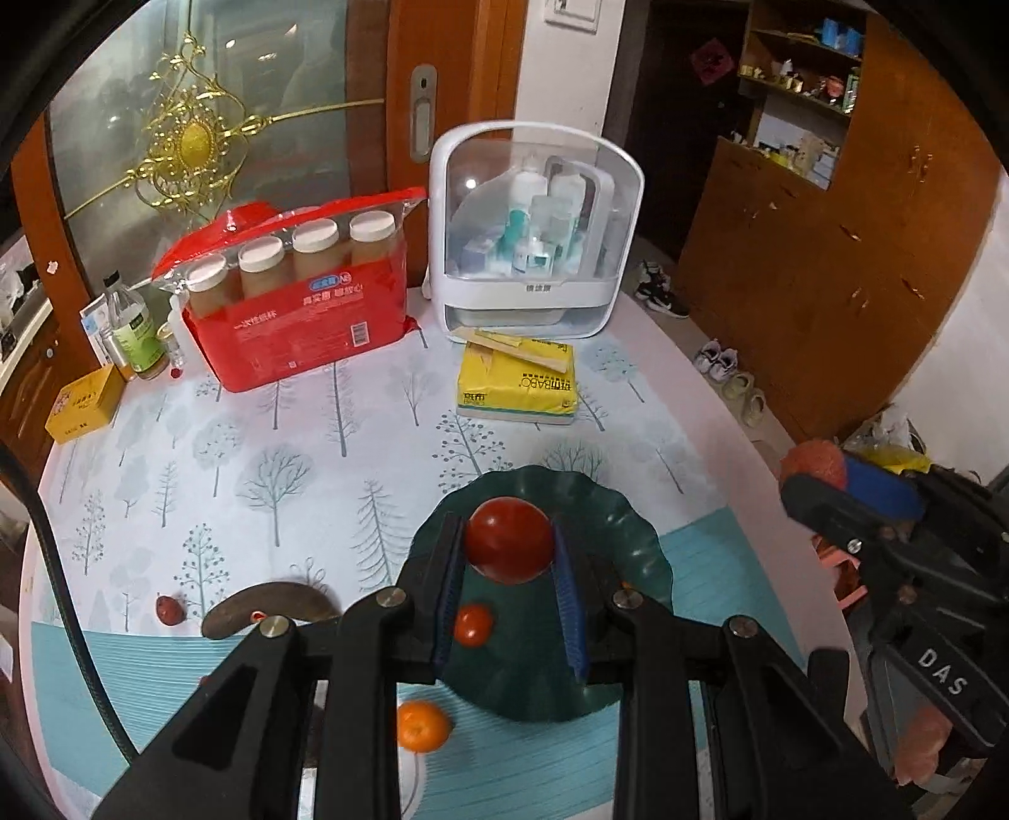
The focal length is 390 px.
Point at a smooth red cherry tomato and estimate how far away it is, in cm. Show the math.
Pixel: (509, 536)
Opposite edges: (509, 496), (509, 584)
Span in pixels = 584 - 496 = 88 px
Real span: about 2.6 cm
Distance from the camera = focal length * real span / span in pixels = 390 * 2.6 / 88 = 11.5 cm
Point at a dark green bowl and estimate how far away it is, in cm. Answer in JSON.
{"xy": [516, 676], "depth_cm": 27.2}
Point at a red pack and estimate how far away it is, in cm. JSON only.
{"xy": [348, 308], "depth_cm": 42.8}
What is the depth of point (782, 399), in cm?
147.1
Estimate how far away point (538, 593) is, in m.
0.321
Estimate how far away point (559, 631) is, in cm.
30.0
